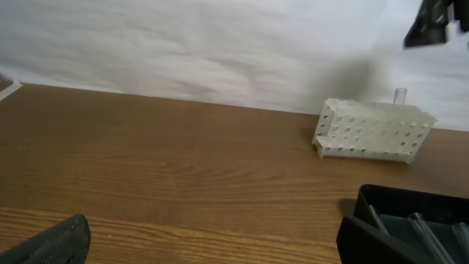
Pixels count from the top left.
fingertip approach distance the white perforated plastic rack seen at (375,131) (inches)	13.3
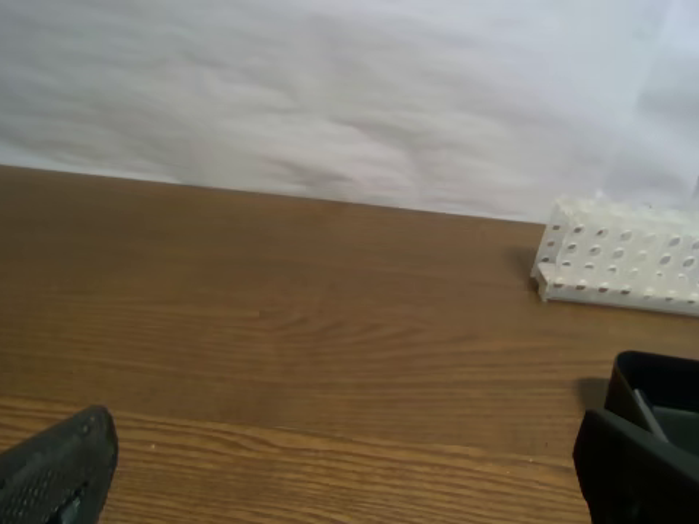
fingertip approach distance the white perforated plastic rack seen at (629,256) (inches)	13.3
